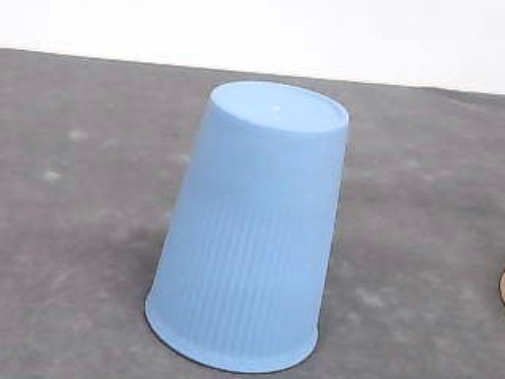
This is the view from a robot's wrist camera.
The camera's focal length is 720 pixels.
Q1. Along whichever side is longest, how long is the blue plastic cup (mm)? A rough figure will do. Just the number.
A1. 127

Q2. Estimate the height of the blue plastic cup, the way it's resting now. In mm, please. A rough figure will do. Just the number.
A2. 111

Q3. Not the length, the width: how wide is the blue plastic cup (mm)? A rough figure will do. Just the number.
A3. 68

